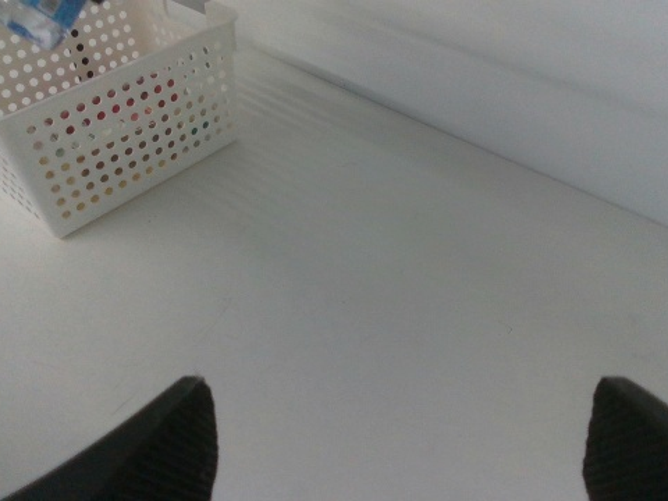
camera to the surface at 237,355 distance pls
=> approximately 51.7 cm
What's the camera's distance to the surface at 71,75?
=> approximately 73.0 cm
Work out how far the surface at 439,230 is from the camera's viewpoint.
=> approximately 61.3 cm
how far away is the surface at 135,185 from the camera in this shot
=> approximately 65.2 cm
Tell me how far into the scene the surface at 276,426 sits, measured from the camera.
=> approximately 46.9 cm
